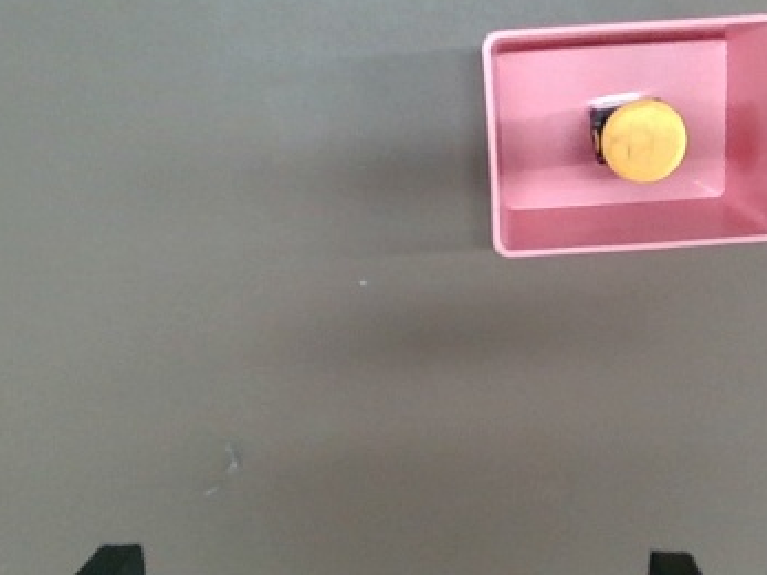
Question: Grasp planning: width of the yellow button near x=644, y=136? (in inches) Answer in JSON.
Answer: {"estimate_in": 1.5}

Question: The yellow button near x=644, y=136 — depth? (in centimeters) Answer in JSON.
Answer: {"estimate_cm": 39.7}

